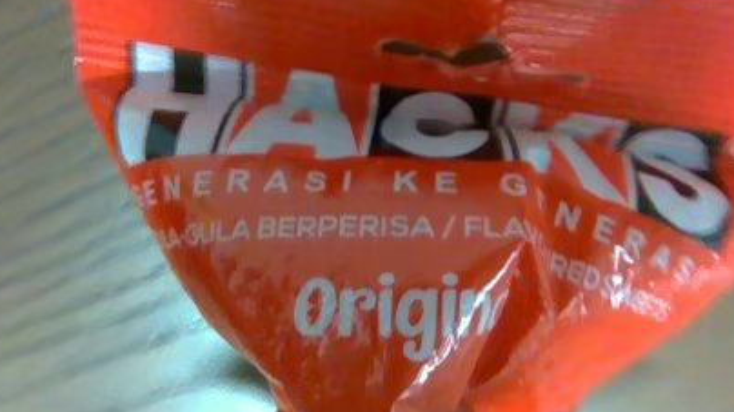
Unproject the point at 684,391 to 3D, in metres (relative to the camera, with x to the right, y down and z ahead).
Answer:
(0.074, 0.043, 0.134)

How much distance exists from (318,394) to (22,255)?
0.09 m

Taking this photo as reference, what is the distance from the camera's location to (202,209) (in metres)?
0.09

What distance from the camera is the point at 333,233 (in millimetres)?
82

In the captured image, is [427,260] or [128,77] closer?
[427,260]

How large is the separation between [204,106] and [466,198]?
1.82 inches

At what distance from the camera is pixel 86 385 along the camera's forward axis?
0.455ft

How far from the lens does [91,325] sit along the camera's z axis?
0.436ft

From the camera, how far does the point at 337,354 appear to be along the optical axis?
7.6cm

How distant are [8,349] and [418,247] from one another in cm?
11.0

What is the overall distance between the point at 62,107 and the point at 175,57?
0.03 metres

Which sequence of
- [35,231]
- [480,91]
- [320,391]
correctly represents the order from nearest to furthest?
[320,391], [480,91], [35,231]

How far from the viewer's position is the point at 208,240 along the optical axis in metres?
0.09

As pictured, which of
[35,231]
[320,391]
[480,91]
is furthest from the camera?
[35,231]

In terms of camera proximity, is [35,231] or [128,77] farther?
[35,231]

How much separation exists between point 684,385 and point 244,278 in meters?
0.11

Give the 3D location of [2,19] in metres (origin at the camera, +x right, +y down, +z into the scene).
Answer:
(-0.067, -0.034, 0.110)

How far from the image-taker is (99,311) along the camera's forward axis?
5.17 inches

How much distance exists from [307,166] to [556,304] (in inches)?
1.63

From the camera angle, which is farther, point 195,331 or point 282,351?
point 195,331

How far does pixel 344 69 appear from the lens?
0.337 ft

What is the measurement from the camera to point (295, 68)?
10.3 cm

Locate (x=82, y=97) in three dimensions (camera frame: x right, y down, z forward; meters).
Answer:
(-0.054, -0.021, 0.115)
